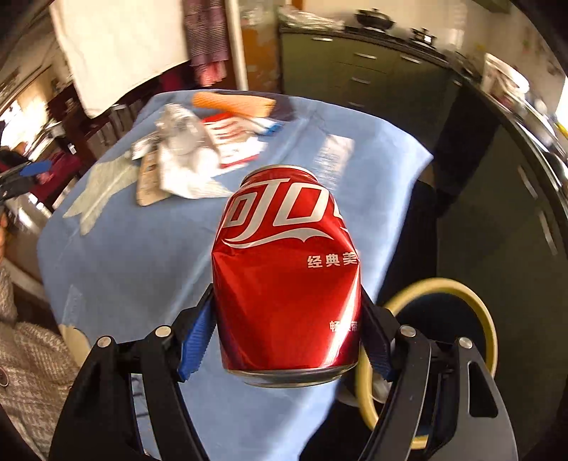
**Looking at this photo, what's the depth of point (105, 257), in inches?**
8.6

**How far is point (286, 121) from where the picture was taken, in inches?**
13.1

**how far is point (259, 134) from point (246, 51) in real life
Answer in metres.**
1.189

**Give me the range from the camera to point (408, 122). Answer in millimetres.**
1365

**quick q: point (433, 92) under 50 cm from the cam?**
No.

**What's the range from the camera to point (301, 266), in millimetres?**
87

